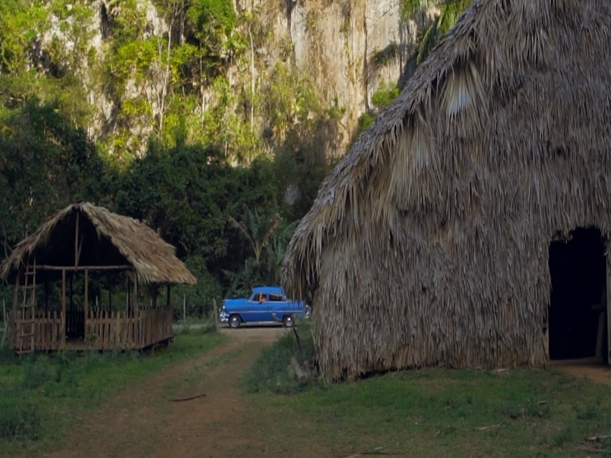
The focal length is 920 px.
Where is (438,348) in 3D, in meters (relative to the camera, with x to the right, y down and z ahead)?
(2.18, 1.95, 15.05)

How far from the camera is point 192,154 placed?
39.3m

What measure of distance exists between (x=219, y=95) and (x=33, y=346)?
2683cm

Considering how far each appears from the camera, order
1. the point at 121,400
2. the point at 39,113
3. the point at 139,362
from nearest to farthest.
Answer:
the point at 121,400 → the point at 139,362 → the point at 39,113

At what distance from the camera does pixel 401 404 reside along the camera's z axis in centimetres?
1267

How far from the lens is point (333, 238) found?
48.8 ft

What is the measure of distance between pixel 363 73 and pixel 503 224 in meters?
32.9

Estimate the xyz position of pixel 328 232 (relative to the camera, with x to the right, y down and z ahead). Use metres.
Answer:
(0.37, 0.06, 14.82)

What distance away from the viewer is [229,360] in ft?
67.2

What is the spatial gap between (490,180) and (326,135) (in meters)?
30.1

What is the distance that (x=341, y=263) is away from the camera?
48.7ft

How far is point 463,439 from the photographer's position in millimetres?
10383

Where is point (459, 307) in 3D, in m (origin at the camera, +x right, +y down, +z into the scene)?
(2.53, 1.29, 15.03)

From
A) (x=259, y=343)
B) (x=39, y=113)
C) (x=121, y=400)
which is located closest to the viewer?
(x=121, y=400)

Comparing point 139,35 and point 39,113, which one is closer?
point 39,113

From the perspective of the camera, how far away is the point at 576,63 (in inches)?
611

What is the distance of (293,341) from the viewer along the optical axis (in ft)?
70.7

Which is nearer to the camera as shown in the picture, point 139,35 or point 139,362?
point 139,362

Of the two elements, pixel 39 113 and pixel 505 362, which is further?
pixel 39 113

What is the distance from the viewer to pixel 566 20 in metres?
15.5

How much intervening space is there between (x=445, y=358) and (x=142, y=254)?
8.26 meters

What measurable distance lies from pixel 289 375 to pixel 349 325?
155cm

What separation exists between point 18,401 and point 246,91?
108 feet
